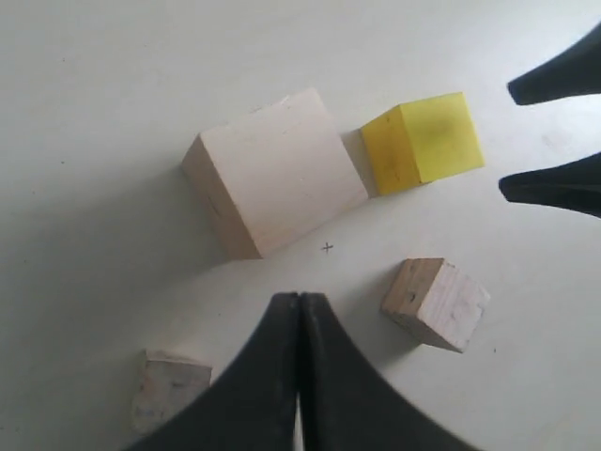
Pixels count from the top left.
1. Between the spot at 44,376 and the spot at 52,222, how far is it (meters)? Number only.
0.093
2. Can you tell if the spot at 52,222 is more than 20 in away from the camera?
no
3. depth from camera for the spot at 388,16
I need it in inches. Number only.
16.0
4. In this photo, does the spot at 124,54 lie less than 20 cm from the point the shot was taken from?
no
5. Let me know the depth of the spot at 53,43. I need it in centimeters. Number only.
30.7
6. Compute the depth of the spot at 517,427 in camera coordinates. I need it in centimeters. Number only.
40.1
